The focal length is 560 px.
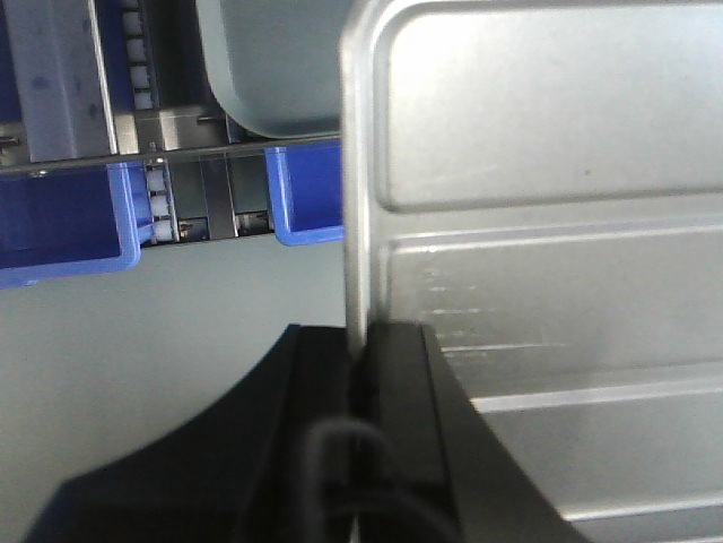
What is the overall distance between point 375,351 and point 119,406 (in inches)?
39.89

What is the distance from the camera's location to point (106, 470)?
0.06 metres

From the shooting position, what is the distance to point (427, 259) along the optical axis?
0.407 feet

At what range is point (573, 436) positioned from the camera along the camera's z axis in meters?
0.15

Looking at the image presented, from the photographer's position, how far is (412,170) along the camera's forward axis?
0.12 meters

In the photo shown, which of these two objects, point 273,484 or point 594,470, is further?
point 594,470

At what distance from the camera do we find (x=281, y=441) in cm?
7.6

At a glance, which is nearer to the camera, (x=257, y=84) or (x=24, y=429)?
(x=257, y=84)

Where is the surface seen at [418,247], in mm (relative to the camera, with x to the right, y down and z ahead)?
(15, 0, 123)

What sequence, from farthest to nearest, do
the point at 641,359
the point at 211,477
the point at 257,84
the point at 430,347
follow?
the point at 257,84 → the point at 641,359 → the point at 430,347 → the point at 211,477

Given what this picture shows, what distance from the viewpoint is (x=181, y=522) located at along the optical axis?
55 millimetres

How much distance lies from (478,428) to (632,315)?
81 mm

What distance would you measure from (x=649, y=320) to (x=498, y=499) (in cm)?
9.8

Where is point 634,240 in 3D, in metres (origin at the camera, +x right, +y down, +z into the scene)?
(0.069, -0.001, 0.136)

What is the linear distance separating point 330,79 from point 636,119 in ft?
0.62

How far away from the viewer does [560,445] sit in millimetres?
151

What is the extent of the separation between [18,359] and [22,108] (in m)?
0.84

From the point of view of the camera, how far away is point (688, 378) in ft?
0.50

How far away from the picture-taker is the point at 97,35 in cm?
25.3

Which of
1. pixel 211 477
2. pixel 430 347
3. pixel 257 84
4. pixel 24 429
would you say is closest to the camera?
pixel 211 477

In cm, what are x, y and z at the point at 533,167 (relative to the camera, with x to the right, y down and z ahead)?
(4.0, -1.7, 12.1)

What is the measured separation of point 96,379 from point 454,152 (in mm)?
1007

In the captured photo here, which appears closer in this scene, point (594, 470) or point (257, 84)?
point (594, 470)
